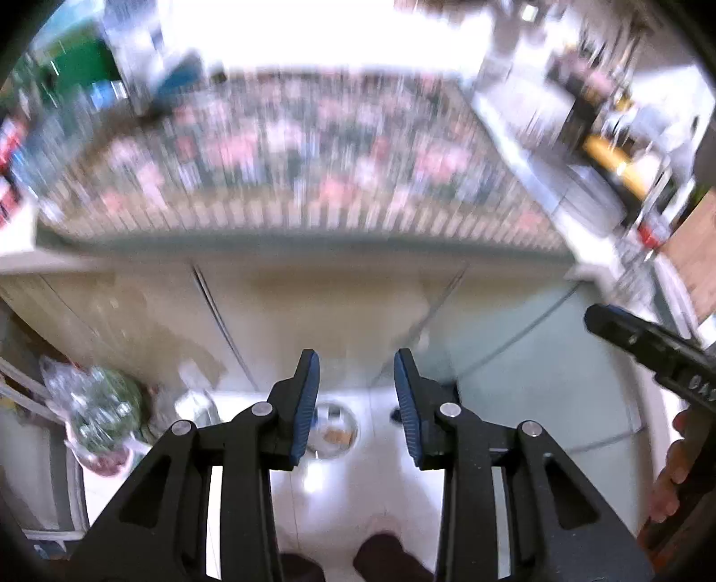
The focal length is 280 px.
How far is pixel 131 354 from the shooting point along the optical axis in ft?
1.540

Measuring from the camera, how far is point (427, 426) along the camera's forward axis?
0.225 feet

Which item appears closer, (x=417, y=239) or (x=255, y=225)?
(x=255, y=225)

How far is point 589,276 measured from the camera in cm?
36.1

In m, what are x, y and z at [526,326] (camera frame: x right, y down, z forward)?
(0.397, 0.087, 0.558)

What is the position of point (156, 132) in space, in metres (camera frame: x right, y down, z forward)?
(-0.315, -0.245, 0.290)

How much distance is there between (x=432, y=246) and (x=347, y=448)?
2.168 ft

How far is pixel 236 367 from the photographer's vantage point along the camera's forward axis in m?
0.564

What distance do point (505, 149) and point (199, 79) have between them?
677mm

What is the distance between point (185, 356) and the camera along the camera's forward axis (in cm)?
48.5

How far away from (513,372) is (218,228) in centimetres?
71.5

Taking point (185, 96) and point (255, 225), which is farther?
point (185, 96)

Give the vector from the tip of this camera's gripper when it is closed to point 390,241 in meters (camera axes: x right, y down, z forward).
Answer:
(0.030, -0.078, 0.115)

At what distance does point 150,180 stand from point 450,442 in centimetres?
34.6

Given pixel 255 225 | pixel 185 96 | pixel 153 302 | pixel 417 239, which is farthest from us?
pixel 185 96

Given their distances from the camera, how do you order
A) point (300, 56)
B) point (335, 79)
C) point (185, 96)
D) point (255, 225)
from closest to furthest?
point (255, 225) < point (185, 96) < point (300, 56) < point (335, 79)

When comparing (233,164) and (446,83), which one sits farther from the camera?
(446,83)

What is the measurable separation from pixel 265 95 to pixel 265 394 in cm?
81.9

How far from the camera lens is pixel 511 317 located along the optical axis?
19.65 inches

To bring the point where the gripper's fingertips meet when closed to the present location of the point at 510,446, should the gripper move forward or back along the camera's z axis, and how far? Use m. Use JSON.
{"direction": "back", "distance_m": 0.075}

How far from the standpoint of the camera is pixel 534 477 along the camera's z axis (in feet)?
0.135

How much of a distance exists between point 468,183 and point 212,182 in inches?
12.12

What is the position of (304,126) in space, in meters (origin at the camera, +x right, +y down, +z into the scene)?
(-0.076, -0.233, 0.337)

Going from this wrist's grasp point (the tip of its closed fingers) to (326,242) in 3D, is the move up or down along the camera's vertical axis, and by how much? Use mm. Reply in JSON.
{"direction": "up", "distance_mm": 75}

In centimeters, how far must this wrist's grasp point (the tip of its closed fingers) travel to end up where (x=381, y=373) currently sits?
60.9

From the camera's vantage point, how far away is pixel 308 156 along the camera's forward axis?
0.287 metres

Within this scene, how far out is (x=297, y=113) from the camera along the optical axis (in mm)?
365
